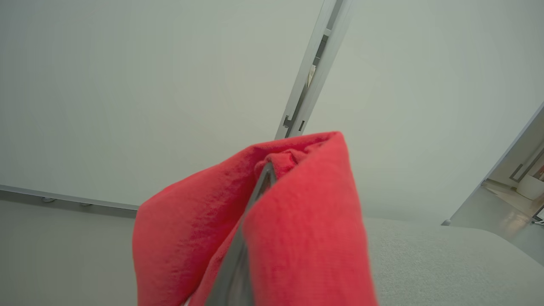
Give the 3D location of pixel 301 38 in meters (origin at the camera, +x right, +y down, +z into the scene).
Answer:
(0.082, -0.305, 0.552)

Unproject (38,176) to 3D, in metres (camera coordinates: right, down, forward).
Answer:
(-0.691, 0.073, 0.583)

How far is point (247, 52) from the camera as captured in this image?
54.4cm

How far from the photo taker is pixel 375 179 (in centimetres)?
82.4

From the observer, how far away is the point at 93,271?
1.743 feet

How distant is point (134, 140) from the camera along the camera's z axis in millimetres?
591

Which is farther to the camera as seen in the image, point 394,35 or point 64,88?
point 394,35

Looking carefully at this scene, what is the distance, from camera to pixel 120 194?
0.659 metres

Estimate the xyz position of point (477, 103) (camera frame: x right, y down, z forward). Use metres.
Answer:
(0.770, -0.181, 0.744)

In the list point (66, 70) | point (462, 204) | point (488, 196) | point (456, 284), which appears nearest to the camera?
point (456, 284)

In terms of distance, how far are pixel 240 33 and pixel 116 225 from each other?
711 millimetres

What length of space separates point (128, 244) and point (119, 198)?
0.148 meters

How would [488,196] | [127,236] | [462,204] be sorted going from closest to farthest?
[127,236]
[462,204]
[488,196]

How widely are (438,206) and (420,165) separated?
31.9 cm

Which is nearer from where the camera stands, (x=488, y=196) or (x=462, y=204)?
(x=462, y=204)

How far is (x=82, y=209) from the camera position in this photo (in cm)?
67.8

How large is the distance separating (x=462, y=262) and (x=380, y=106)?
0.477m

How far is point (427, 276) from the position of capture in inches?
15.68

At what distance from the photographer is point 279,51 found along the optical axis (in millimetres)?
559

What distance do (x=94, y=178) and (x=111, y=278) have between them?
0.292 meters

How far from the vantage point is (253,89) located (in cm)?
59.1

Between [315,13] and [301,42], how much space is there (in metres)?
0.076
